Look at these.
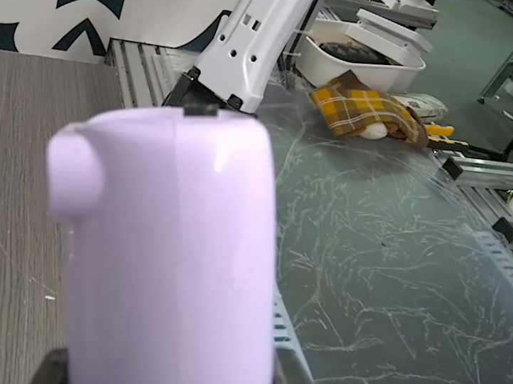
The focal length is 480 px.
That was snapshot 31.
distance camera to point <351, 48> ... 35.6 in
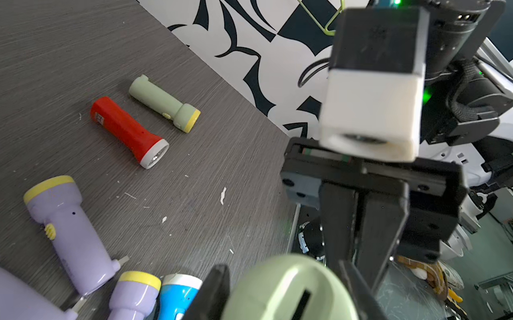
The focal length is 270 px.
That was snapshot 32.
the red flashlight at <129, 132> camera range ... 16.3 in
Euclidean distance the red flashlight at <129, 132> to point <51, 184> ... 4.8 in
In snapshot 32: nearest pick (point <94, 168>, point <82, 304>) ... Point <82, 304>
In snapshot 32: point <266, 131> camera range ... 27.2 in
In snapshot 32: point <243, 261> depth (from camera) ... 18.1 in
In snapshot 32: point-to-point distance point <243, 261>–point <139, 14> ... 22.3 in
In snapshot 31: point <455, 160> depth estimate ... 32.7 in
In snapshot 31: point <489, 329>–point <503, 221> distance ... 7.9 in
